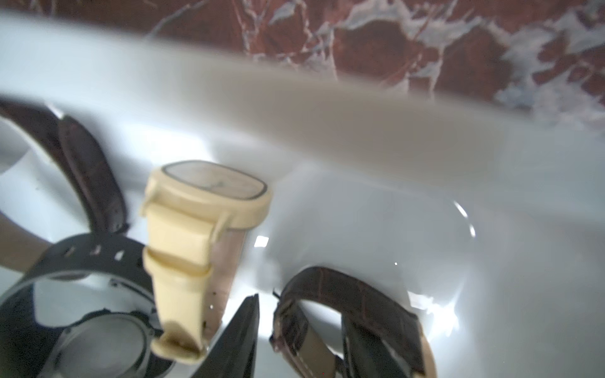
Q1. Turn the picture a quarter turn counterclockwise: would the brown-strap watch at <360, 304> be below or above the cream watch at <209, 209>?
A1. Above.

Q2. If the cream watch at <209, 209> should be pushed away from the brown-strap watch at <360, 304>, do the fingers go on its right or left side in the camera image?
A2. Right.

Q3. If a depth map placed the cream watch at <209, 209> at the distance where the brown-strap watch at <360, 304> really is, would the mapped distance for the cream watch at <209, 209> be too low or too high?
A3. Too high.

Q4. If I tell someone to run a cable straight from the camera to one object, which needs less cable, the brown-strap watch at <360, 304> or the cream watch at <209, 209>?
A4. The cream watch.

